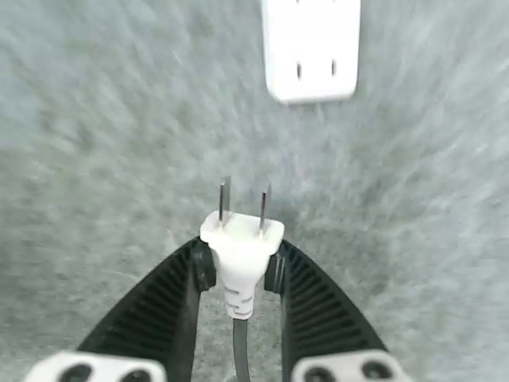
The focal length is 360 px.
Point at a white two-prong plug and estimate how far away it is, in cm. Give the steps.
Location: (242, 242)
Edges: (200, 231), (269, 259)
Size in pixels = √((269 - 200)² + (259 - 231)²) = 74 px
Physical size ≈ 2.6 cm
Distance from the camera = focal length · physical size / size in pixels = 360 · 2.6 / 74 = 12.6 cm
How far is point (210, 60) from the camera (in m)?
0.143
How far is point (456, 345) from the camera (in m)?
0.237
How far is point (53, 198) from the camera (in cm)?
15.4
